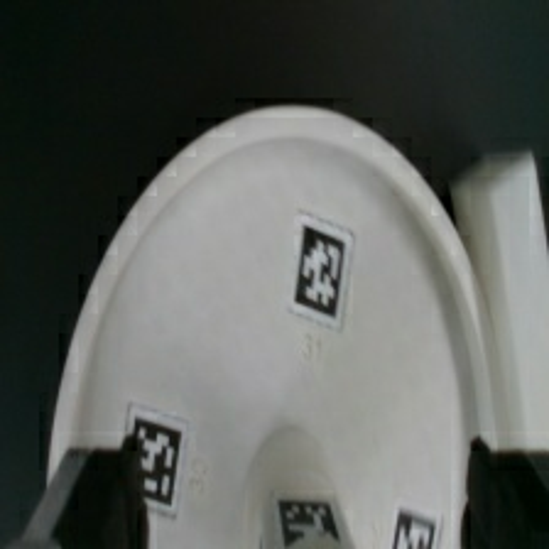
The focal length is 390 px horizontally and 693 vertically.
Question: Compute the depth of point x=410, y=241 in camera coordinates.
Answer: 17.9cm

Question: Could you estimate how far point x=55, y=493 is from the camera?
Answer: 6.8cm

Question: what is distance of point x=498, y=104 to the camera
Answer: 18.4cm

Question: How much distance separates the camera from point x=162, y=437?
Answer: 17.2cm

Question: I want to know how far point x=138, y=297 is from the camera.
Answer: 16.5cm

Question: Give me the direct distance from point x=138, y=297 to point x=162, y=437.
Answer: 3.7cm

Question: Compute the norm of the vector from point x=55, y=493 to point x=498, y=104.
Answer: 19.6cm

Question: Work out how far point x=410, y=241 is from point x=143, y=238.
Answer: 11.8cm

